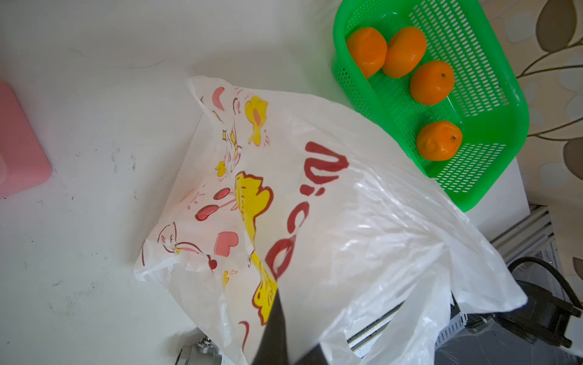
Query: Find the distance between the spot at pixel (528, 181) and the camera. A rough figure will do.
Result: About 55 cm
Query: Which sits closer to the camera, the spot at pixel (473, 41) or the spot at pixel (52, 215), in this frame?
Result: The spot at pixel (52, 215)
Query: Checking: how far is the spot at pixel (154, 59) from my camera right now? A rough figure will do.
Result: About 31 cm
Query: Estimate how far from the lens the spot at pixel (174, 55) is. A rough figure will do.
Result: About 32 cm
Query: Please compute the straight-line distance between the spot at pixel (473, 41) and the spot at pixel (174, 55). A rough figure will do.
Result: About 52 cm
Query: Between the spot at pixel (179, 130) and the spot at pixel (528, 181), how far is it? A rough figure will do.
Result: About 86 cm
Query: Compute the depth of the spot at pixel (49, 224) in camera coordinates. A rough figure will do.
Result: About 29 cm
